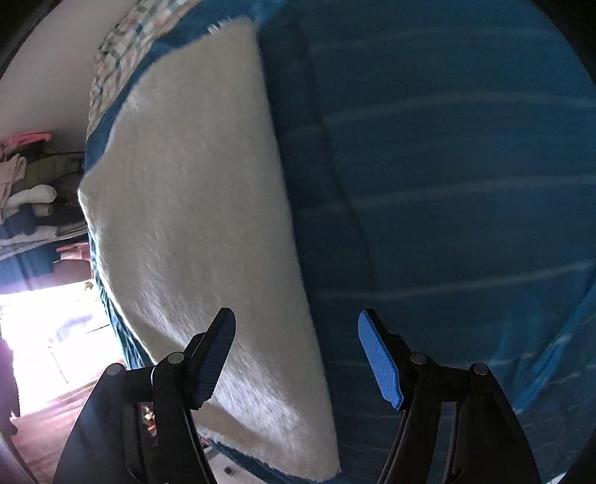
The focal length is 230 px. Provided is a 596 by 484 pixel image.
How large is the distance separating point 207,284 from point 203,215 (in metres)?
0.06

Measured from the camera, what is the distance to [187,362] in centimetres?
7.1

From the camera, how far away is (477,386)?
0.05m

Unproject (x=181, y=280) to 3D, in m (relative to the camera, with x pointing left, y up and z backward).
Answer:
(0.104, -0.024, -0.177)

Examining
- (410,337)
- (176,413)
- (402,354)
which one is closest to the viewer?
(176,413)

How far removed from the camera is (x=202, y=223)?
17.2cm

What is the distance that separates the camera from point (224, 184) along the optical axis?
170 mm

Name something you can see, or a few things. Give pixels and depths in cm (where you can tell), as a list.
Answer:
- white garment [194,209]: 17.1 cm
- blue bedspread [447,186]

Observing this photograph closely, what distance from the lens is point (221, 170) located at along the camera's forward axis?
16.8 centimetres

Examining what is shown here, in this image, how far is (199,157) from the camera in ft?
0.54

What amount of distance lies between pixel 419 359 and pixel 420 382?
0.52 inches

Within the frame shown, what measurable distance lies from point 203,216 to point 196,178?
34mm

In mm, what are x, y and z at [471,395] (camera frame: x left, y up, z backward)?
(-59, -50, -52)

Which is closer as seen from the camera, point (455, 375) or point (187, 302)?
point (455, 375)

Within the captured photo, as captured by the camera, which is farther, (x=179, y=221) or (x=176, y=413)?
(x=179, y=221)

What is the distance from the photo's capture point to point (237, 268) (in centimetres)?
17.4

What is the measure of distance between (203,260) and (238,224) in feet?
0.14

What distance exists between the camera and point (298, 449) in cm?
18.8
